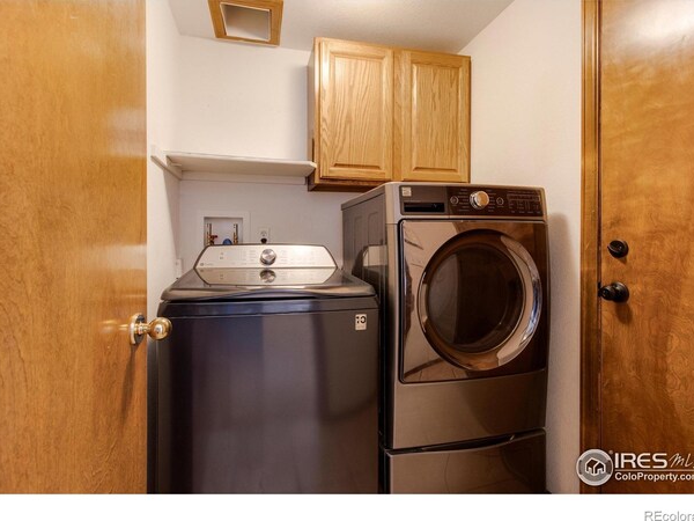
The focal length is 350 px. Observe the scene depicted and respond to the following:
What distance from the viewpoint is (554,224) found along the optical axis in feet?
4.94

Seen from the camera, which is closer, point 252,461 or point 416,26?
point 252,461

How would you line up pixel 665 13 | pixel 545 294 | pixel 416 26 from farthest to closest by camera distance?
pixel 416 26
pixel 545 294
pixel 665 13

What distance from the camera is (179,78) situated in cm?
197

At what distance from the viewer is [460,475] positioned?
1.38 metres

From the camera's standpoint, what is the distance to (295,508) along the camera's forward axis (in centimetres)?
58

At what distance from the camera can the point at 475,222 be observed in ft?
4.50

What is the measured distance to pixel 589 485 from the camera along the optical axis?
52.4 inches

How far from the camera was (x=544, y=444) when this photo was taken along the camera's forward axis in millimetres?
1500

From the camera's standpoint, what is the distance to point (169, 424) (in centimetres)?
116

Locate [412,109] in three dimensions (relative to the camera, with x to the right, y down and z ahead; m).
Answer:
(0.36, -0.84, 1.93)

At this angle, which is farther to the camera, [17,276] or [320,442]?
[320,442]

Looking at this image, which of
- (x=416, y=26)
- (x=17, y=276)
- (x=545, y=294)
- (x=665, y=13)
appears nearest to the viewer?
(x=17, y=276)

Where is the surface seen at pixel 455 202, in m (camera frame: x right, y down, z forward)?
(0.43, -0.23, 1.38)

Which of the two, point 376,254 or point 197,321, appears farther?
point 376,254

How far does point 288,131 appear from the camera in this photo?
2.14 m

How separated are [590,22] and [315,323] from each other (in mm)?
1510

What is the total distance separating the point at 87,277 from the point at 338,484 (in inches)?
43.3

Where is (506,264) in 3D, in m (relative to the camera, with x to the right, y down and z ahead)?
(0.67, 0.02, 1.47)

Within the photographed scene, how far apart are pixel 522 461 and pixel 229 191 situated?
200 cm

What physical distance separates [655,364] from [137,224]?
1598mm

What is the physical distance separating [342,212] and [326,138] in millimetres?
451

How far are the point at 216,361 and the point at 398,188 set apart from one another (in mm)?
901
